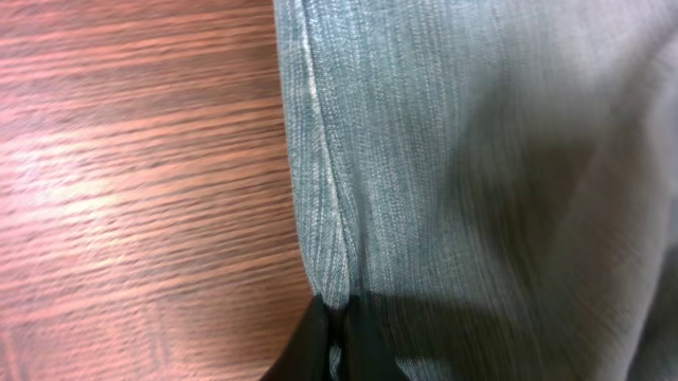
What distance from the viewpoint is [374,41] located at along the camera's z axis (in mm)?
98

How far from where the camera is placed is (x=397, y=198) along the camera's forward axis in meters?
0.10

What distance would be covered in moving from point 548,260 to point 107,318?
5.23 inches

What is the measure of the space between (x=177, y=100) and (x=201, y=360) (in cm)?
7.4

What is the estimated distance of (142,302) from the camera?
95mm

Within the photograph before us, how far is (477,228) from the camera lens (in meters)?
0.11

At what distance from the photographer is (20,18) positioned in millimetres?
88

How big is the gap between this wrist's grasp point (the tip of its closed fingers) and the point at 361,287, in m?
0.01

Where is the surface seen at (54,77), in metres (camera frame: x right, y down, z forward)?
(-0.075, -0.030, 0.089)

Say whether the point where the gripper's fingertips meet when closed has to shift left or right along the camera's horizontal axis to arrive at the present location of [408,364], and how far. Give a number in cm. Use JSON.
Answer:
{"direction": "right", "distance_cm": 2.2}

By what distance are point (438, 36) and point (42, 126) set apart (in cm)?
11.1

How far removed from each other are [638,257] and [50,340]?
18.2 cm

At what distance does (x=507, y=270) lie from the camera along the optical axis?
108 mm

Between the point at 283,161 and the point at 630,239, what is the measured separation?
118 mm

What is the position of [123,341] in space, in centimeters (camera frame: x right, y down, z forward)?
(-6.0, 4.2, 9.5)

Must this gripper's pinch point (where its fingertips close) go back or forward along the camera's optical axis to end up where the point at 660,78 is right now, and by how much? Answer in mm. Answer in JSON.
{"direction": "forward", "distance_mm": 18}

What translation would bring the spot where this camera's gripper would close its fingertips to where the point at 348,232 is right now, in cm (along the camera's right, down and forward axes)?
(0.4, -2.2, 0.5)

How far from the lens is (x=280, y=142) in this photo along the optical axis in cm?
9.8

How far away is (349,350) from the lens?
6.5 cm

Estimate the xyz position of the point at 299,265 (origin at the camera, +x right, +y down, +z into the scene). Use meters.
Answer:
(-0.012, 0.022, 0.101)

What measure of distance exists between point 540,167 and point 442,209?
3.5 cm

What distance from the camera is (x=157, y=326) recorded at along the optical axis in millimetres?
96
